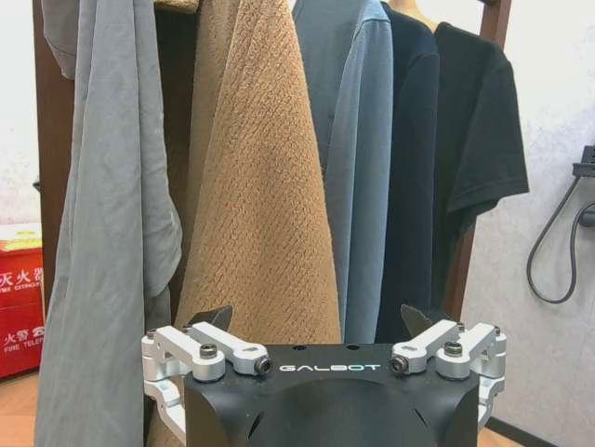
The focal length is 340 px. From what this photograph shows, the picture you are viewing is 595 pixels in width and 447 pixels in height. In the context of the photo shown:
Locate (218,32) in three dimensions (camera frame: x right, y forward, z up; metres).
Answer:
(-0.054, 0.253, 0.142)

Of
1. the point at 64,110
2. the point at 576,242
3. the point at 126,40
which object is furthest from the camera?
the point at 576,242

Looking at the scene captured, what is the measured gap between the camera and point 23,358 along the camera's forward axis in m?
1.30

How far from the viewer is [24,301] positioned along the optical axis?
1.25 metres

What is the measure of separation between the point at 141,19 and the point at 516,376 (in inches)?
63.00

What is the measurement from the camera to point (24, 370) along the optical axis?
131.1 centimetres

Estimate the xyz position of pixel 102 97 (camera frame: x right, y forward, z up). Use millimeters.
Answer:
(-110, 195, 72)

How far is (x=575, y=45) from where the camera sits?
1.11 meters

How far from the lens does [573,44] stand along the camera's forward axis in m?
1.12

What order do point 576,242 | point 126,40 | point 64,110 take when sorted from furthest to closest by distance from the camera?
point 576,242 > point 64,110 > point 126,40

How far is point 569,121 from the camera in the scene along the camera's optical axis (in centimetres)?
113.4

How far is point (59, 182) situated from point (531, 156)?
141.2 cm

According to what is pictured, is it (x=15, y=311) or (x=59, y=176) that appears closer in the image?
(x=59, y=176)

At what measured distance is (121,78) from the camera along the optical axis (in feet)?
0.65

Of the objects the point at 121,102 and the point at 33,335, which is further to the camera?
the point at 33,335

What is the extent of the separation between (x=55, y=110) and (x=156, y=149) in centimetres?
17.0

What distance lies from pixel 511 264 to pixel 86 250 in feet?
4.70

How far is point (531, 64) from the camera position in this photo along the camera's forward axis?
46.69 inches

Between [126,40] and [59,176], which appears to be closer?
[126,40]

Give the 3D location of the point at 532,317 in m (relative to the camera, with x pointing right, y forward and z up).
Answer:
(0.892, 1.231, -0.357)

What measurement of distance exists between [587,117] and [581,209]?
30.2 centimetres

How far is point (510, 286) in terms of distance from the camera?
4.153 feet

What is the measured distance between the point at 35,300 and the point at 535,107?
1.98 meters
